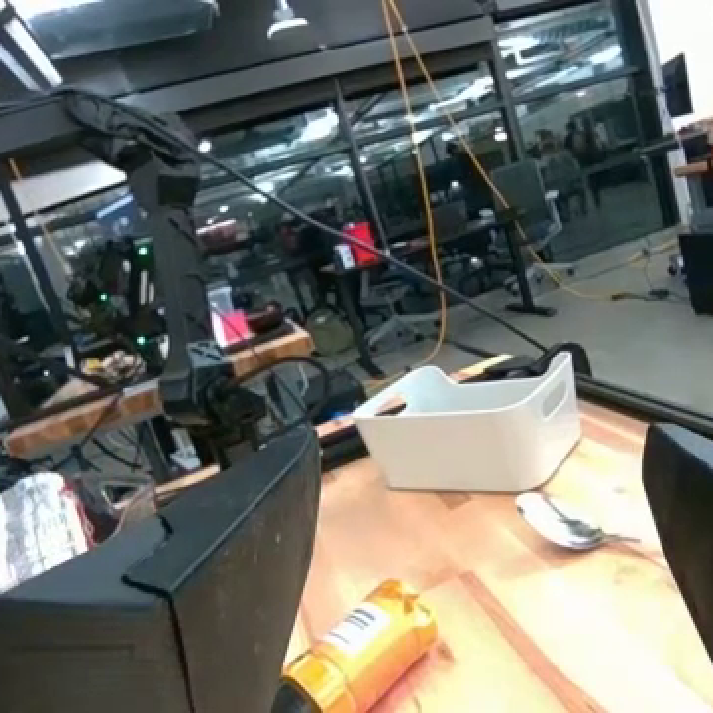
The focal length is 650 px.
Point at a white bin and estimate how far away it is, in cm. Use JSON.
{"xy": [480, 436], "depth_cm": 54.8}
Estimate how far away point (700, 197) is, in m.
3.634
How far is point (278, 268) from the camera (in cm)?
441.2
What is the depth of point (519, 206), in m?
4.818
